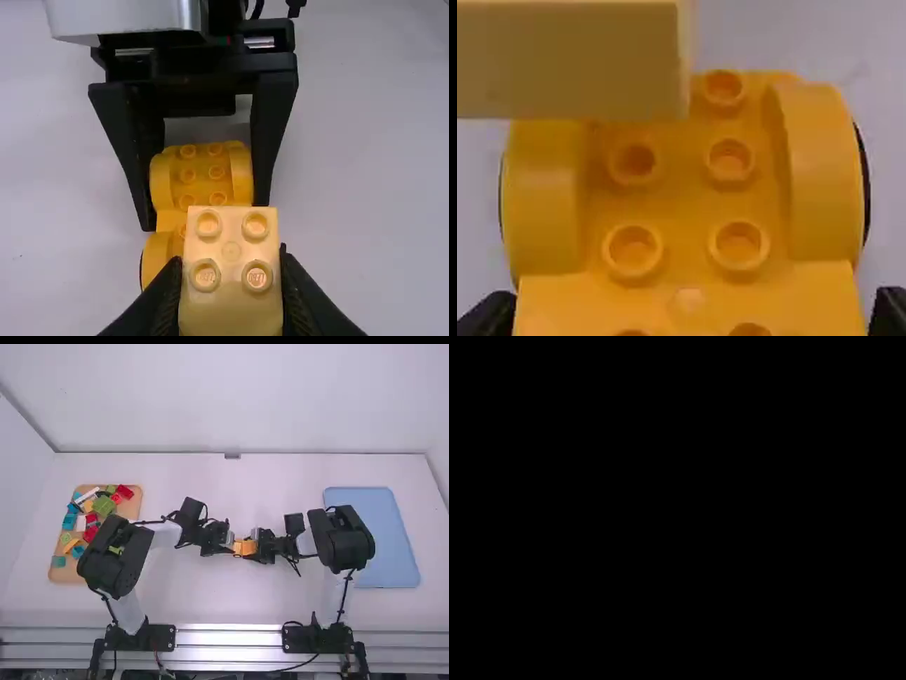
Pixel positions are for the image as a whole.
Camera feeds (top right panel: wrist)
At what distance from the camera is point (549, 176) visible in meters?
0.087

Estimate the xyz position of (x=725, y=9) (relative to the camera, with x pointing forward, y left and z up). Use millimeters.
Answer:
(157, -12, 44)

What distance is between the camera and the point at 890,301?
83 mm

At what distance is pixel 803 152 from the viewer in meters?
0.089

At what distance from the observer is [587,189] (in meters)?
0.095

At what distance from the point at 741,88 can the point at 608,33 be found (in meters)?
0.047

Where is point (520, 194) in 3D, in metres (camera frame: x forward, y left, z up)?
(0.087, 0.024, -0.004)

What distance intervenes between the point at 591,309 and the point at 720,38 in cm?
8.8

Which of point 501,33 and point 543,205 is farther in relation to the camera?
point 543,205

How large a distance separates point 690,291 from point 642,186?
1.9 centimetres

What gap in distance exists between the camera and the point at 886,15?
0.507ft

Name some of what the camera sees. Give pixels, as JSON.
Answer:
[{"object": "black tyre", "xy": [866, 194]}]

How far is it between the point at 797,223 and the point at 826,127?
0.052ft

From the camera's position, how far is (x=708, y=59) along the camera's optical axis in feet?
0.480

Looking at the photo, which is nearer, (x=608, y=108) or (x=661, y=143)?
(x=608, y=108)

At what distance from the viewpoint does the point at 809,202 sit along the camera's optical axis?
0.089m

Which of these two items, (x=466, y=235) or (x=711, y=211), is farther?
(x=466, y=235)

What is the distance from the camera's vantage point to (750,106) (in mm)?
105
